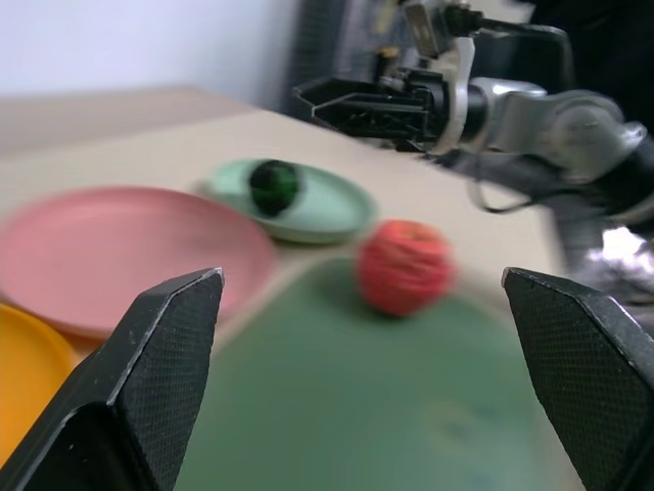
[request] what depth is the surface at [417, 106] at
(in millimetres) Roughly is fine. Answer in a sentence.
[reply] In camera coordinates, the surface at [417, 106] has a depth of 305 millimeters.
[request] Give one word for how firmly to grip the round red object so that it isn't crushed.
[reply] Gently
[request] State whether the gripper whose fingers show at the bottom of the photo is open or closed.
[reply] The gripper is open.
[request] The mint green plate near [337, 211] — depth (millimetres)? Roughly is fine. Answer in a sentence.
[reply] The camera's distance to the mint green plate near [337, 211] comes out to 489 millimeters.
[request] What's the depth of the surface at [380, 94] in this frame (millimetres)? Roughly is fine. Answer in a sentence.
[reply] From where the picture was taken, the surface at [380, 94] is about 307 millimeters away.
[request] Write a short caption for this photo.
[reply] Robot grippers above a table of colourful plates
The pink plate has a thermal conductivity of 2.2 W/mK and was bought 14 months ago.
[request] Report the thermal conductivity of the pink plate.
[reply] The pink plate has a thermal conductivity of 2.2 W/mK.
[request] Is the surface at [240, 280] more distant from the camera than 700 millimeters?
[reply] No
